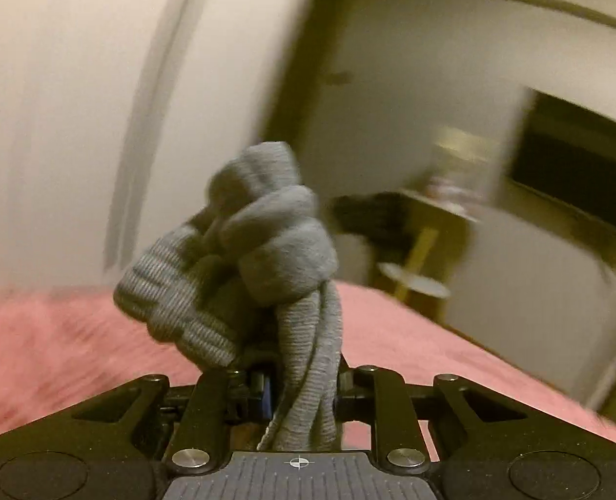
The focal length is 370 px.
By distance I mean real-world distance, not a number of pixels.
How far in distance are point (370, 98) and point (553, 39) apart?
4.280 feet

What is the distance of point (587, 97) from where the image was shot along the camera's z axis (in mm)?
1411

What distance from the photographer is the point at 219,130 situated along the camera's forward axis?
1.272 metres

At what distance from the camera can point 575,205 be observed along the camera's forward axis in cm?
145.1

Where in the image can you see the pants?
(258,254)

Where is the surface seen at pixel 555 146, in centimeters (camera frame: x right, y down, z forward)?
(128.6, -54.4, 150.6)

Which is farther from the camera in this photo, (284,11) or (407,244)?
(407,244)

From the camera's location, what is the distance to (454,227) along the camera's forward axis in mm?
1885

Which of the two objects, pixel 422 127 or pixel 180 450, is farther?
pixel 422 127

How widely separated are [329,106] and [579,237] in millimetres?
1844

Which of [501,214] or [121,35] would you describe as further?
[501,214]

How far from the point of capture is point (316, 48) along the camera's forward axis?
100.60 inches

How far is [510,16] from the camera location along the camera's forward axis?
1.648 meters

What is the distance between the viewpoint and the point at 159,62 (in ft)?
3.243

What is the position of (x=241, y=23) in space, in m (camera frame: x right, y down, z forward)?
(-0.237, -0.831, 1.126)

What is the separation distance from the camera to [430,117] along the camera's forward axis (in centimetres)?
200.6

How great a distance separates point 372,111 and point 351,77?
1.137 ft

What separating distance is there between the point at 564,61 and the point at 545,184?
79.1 cm
